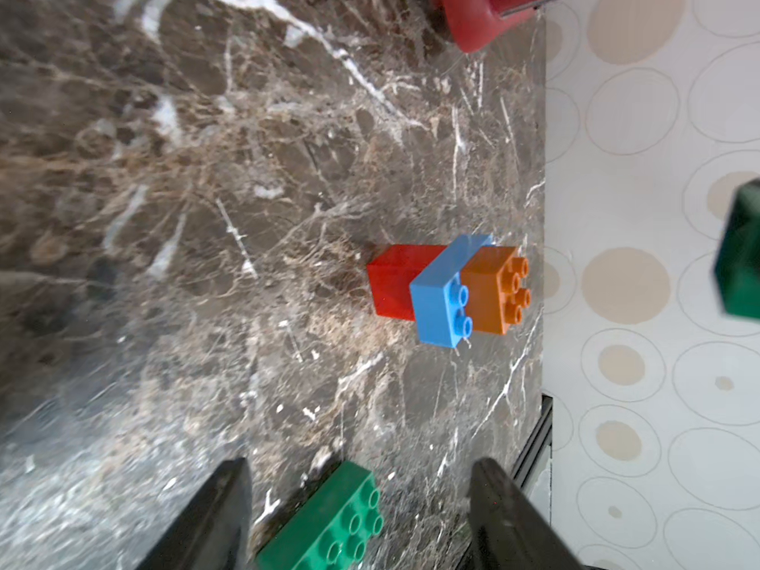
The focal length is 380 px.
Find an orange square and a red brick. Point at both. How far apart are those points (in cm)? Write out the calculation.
Orange square: at (495, 290), depth ≈ 18.0 cm
Red brick: at (398, 282), depth ≈ 21.4 cm
Offset in the image plane ≈ 4.2 cm
Depth offset = 21.4 - 18.0 = 3.4 cm
Distance = √(offset in the image plane² + depth offset²) = √(4.2² + 3.4²) = 5.4 cm
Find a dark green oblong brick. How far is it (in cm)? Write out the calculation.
Location: (324, 536)
Edge pixels: (295, 514), (351, 566)
Size in the image = √((351 - 295)² + (566 - 514)²) = 76 px
Physical size ≈ 3.9 cm
Depth = focal length × physical size / size in the image = 380 × 3.9 / 76 = 19.5 cm
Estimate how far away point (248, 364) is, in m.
0.16
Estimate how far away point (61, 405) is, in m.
0.11
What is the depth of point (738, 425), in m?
0.50
